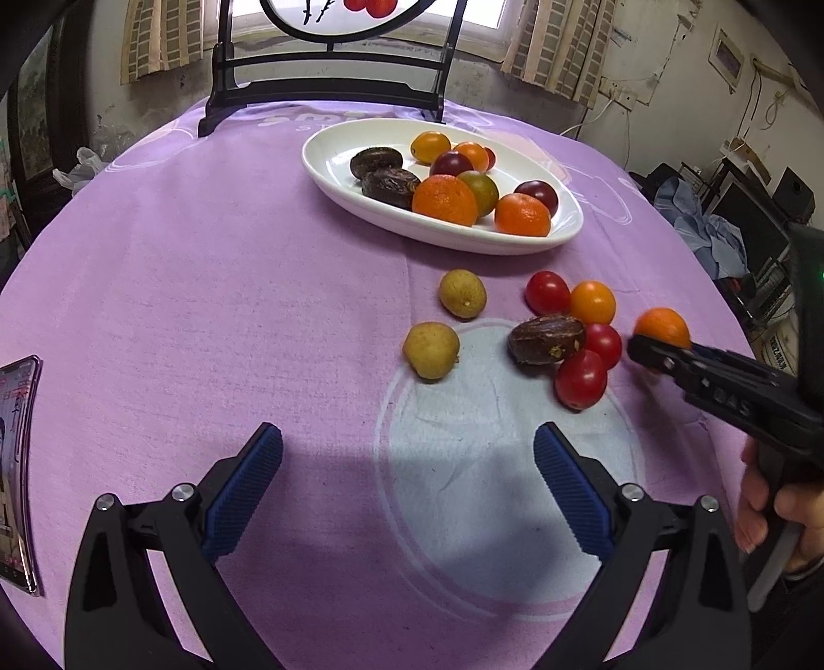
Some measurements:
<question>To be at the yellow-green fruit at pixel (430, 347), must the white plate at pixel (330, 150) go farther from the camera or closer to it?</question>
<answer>Closer</answer>
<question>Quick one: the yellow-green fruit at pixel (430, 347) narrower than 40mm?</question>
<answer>Yes</answer>
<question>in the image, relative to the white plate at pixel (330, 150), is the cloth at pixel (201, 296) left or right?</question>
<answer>Left</answer>
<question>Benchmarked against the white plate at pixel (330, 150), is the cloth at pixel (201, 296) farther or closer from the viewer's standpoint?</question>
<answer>Closer</answer>
